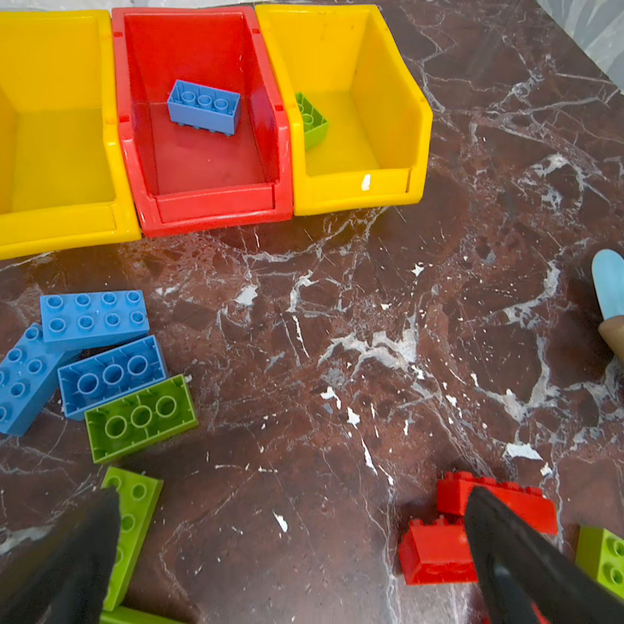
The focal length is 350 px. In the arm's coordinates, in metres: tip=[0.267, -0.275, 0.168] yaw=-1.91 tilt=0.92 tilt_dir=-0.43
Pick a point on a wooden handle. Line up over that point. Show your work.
Wooden handle: pixel (620, 332)
Spot straight below the gripper: (259, 501)
Error right in the image: about 0.281 m
Error up in the image: about 0.111 m
Image right, in the arm's axes = (cos(yaw), sin(yaw)) = (cos(-1.91), sin(-1.91)) = (-0.333, -0.943)
Image up, in the arm's axes = (-sin(yaw), cos(yaw)) = (0.943, -0.333)
Move = error right * image right + error up * image up = 0.281 * (-0.333, -0.943) + 0.111 * (0.943, -0.333) = (0.011, -0.302) m
Goal = tip + move = (0.267, -0.275) + (0.011, -0.302) = (0.278, -0.577) m
Length of the move = sqrt(0.011^2 + (-0.302)^2) = 0.302 m
Lined up before the move (within 0.02 m)? 0.302 >= 0.02, so no
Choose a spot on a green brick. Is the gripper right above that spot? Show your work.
Green brick: pixel (152, 414)
Spot straight below the gripper: (259, 501)
Error right in the image: about -0.074 m
Error up in the image: about 0.049 m
Image right, in the arm's axes = (cos(yaw), sin(yaw)) = (cos(-1.91), sin(-1.91)) = (-0.333, -0.943)
Image up, in the arm's axes = (-sin(yaw), cos(yaw)) = (0.943, -0.333)
Move = error right * image right + error up * image up = -0.074 * (-0.333, -0.943) + 0.049 * (0.943, -0.333) = (0.071, 0.053) m
Goal = tip + move = (0.267, -0.275) + (0.071, 0.053) = (0.338, -0.222) m
Length of the move = sqrt(0.071^2 + 0.053^2) = 0.089 m
Lined up (within 0.02 m)? 0.089 >= 0.02, so no
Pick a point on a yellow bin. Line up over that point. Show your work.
Yellow bin: pixel (17, 159)
Spot straight below the gripper: (259, 501)
Error right in the image: about -0.227 m
Error up in the image: about 0.259 m
Image right, in the arm's axes = (cos(yaw), sin(yaw)) = (cos(-1.91), sin(-1.91)) = (-0.333, -0.943)
Image up, in the arm's axes = (-sin(yaw), cos(yaw)) = (0.943, -0.333)
Move = error right * image right + error up * image up = -0.227 * (-0.333, -0.943) + 0.259 * (0.943, -0.333) = (0.320, 0.128) m
Goal = tip + move = (0.267, -0.275) + (0.320, 0.128) = (0.587, -0.147) m
Length of the move = sqrt(0.320^2 + 0.128^2) = 0.345 m
Lined up before the move (within 0.02 m)? 0.345 >= 0.02, so no
